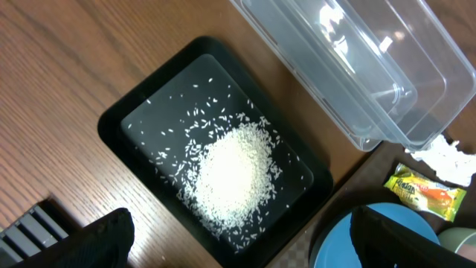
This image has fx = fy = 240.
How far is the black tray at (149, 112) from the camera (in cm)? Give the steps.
Physical size ≈ 29.0 cm
Edge pixels: (148, 76), (295, 233)
Size in pixels = √((295 - 148)² + (233 - 76)²) = 215 px
Depth = focal length × physical size / size in pixels = 240 × 29.0 / 215 = 32.4 cm
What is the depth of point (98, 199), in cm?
31.7
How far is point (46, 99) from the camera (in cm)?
31.0
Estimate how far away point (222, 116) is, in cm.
34.1
